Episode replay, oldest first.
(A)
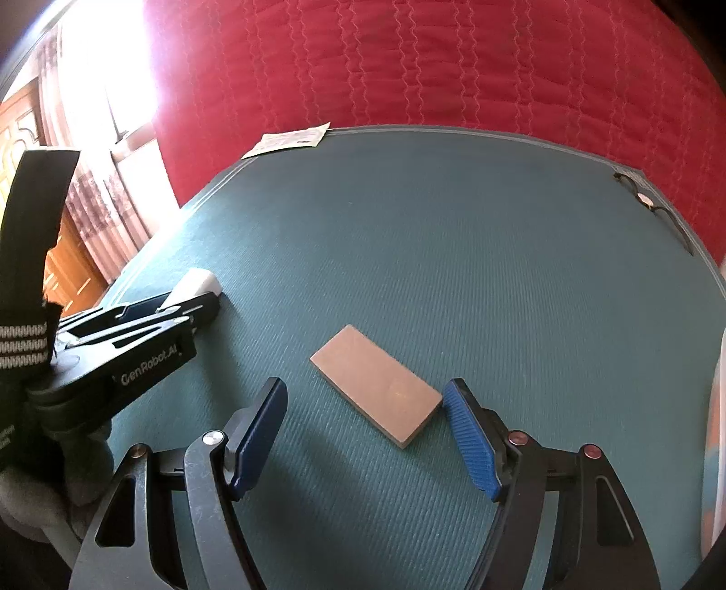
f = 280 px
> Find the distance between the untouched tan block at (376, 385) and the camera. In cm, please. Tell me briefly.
The depth is 11.8 centimeters.
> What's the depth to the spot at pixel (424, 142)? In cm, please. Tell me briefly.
Depth: 33.9 centimeters.
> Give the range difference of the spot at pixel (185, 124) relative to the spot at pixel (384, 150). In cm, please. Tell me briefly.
by 17.0 centimeters
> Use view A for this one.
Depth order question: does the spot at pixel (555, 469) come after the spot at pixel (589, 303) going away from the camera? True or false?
False.
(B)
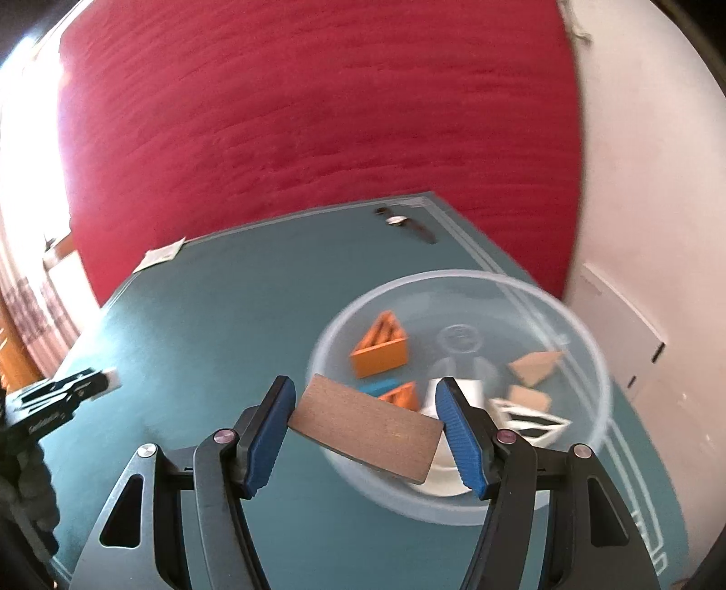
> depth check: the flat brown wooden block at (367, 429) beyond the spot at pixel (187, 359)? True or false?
False.
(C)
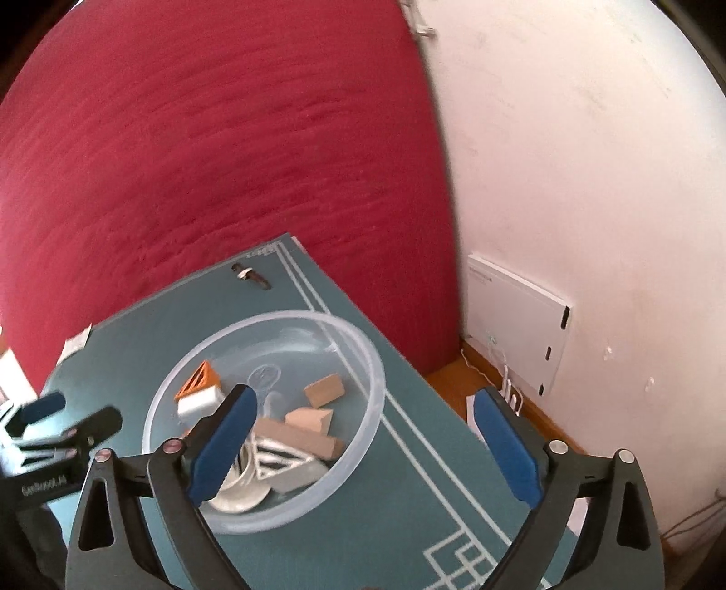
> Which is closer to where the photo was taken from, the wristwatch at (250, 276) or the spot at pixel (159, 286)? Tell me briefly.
Going with the wristwatch at (250, 276).
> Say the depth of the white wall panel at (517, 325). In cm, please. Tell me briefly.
About 72.8 centimeters from the camera.
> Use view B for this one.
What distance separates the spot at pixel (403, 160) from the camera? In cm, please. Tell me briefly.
Maybe 57.0 centimeters.
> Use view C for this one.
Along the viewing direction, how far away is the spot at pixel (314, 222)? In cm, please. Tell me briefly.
I'd estimate 67.5 centimeters.
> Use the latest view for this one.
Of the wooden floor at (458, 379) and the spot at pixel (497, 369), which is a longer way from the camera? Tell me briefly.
The wooden floor at (458, 379).
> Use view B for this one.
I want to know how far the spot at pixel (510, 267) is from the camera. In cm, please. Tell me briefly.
It's about 32.3 centimeters away.
